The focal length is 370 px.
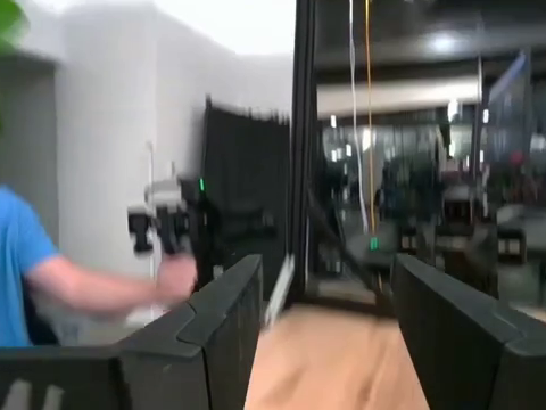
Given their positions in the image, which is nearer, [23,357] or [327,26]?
[23,357]

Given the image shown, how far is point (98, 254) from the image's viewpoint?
3.356 m

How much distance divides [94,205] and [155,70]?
127.7 centimetres

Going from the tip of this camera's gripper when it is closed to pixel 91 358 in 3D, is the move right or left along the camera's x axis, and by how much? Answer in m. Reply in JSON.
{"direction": "left", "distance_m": 0.035}

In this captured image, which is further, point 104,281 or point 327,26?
point 327,26

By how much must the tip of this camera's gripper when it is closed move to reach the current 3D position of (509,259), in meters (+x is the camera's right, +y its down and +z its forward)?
(0.331, 0.061, 0.410)

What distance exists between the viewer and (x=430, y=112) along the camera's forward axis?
3649 millimetres

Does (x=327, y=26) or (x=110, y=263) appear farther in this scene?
(x=327, y=26)

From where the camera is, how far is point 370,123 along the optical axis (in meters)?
3.912

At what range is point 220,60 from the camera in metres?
3.541

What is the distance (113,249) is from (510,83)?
3.144m

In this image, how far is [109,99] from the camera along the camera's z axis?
3.118 m

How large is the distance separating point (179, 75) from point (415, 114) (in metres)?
2.344

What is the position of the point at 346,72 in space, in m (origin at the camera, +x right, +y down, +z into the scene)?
(0.766, -1.375, 3.769)

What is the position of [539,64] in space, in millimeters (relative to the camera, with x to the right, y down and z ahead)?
(2408, -1270, 3135)

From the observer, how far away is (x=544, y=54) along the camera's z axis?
3055mm

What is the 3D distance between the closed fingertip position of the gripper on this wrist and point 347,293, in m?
0.776

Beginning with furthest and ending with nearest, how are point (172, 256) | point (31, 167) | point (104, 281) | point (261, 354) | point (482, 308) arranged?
point (31, 167), point (104, 281), point (172, 256), point (261, 354), point (482, 308)

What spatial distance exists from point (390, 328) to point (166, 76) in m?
2.951

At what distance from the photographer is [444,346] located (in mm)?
74

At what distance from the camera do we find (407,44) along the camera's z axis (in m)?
3.415

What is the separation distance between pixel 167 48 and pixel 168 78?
0.244m

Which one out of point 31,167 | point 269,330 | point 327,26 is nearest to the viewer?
point 269,330

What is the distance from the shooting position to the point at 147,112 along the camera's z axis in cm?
302.5

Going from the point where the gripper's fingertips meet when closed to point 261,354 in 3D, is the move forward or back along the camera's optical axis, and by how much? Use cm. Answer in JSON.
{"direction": "forward", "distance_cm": 49.0}

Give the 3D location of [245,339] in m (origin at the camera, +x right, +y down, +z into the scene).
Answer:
(-0.006, 0.030, 0.083)

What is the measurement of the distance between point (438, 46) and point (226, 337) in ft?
12.782
